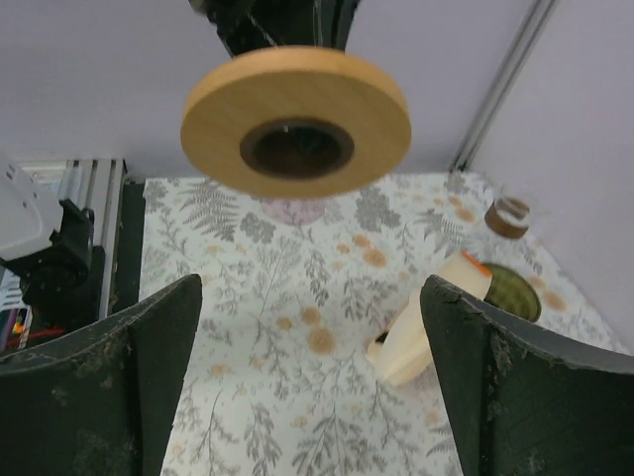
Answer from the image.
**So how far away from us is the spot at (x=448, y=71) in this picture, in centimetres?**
Depth: 74 centimetres.

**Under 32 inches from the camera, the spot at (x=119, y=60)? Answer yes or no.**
yes

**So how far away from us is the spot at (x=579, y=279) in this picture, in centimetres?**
About 67 centimetres.

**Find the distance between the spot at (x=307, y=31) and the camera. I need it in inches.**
Looks like 8 inches.

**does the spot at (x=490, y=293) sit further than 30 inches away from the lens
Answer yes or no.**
no

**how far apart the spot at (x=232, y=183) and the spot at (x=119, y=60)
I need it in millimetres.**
The distance is about 485 millimetres.

